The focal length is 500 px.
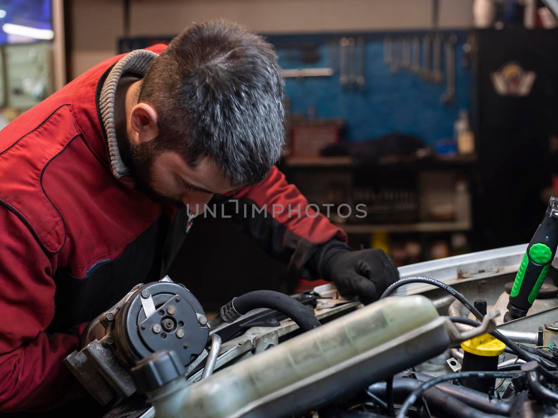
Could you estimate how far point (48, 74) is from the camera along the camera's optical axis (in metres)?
3.80

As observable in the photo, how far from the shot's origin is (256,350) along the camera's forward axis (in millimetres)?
934

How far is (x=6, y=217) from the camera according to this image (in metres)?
0.88

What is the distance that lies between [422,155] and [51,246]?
10.1 feet

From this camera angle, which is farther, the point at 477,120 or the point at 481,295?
the point at 477,120

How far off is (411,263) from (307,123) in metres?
1.34

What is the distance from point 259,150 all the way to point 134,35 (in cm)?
378

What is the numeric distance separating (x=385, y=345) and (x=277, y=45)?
369 centimetres

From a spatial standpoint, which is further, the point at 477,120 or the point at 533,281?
the point at 477,120

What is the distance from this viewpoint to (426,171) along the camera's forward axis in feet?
12.8

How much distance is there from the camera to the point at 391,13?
13.3 feet

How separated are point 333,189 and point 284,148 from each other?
116 inches

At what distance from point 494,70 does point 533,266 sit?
2956mm

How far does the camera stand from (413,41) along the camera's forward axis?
153 inches

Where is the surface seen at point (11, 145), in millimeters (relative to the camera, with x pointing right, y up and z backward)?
(-514, 122, -957)

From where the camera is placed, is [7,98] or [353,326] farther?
[7,98]

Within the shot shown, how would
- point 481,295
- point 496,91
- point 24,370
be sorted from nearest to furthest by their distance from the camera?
point 24,370 < point 481,295 < point 496,91

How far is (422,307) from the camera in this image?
59 cm

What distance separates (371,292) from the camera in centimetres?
109

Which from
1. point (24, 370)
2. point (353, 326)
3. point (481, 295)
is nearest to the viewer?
point (353, 326)

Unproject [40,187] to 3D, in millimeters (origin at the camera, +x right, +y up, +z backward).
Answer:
(-446, 40, -932)

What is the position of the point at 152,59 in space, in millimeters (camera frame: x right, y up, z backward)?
(-294, 347, -1154)

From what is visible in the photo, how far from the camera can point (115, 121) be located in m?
1.03
